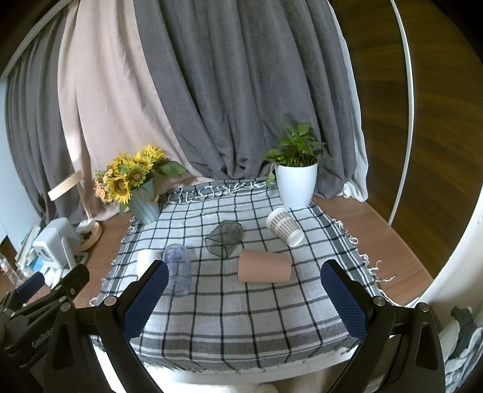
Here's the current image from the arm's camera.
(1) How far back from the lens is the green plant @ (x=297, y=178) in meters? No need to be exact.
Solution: 0.53
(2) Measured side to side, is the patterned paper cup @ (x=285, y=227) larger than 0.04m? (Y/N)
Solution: Y
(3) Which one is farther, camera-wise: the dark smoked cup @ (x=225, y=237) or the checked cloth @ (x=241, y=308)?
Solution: dark smoked cup
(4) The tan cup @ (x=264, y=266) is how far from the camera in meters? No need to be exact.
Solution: 0.36
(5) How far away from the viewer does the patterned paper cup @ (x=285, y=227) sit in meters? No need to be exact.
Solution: 0.46
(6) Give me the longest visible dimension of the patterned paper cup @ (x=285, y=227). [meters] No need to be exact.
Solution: 0.11
